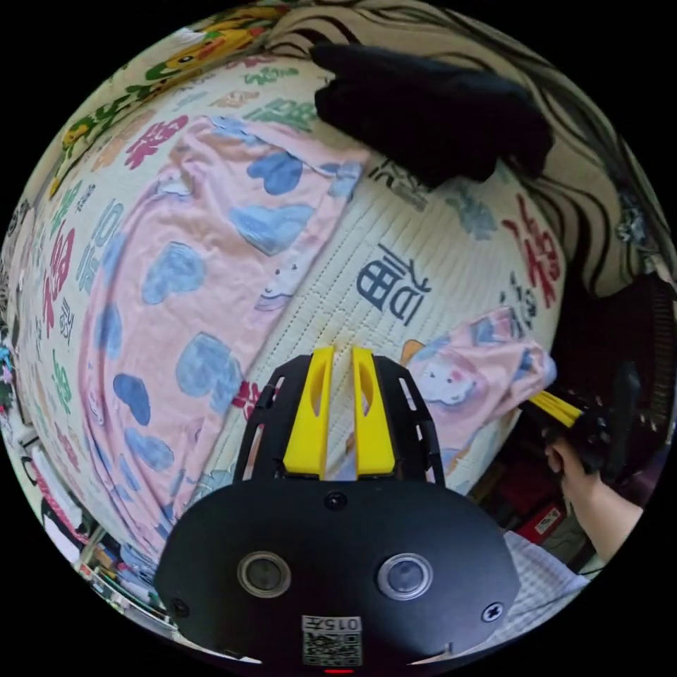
Question: What's the camera's distance to the spot at pixel <429, 329>?
[a] 22 centimetres
[b] 14 centimetres
[c] 8 centimetres
[d] 5 centimetres
Answer: [a]

Question: distance camera the spot at pixel <281, 344>
[a] 20 centimetres
[b] 7 centimetres
[c] 33 centimetres
[d] 11 centimetres
Answer: [a]

Question: What's the camera depth reading for the spot at pixel <417, 350>?
[a] 22 centimetres
[b] 10 centimetres
Answer: [a]

Question: How far does the spot at pixel <467, 343> lie from the point of view of this shot?
[a] 69 centimetres
[b] 23 centimetres
[c] 40 centimetres
Answer: [b]

